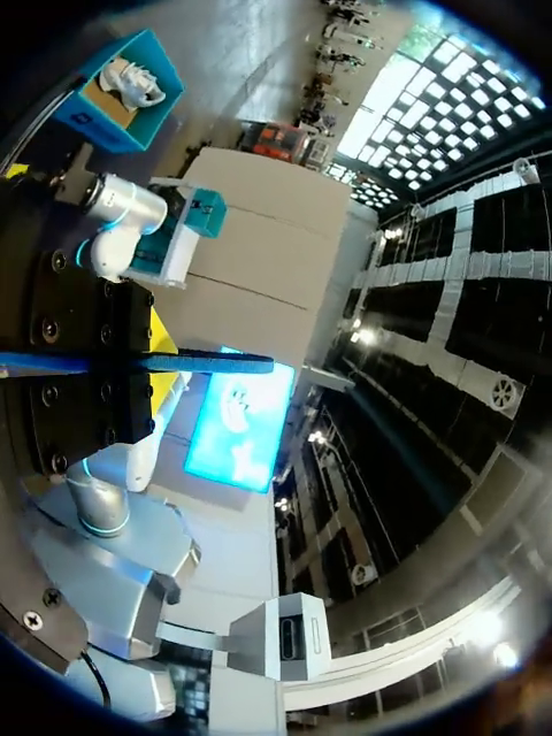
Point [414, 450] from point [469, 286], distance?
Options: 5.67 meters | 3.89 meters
3.89 meters
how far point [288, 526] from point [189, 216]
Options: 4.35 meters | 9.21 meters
9.21 meters
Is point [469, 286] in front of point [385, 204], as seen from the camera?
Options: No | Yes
Yes
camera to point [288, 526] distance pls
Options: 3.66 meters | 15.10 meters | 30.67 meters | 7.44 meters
7.44 meters
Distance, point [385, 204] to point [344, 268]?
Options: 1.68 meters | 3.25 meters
3.25 meters
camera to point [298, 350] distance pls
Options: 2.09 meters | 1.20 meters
2.09 meters
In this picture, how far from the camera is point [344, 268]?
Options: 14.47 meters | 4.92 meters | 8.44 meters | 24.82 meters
8.44 meters
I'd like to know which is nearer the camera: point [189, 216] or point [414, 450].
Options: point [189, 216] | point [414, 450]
point [189, 216]
